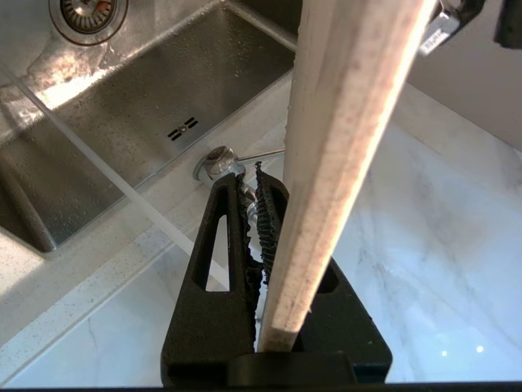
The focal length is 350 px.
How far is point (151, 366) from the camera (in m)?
0.468
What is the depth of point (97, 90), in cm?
54.8
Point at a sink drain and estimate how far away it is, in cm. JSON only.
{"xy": [87, 19], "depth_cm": 48.7}
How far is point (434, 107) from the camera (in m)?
0.654
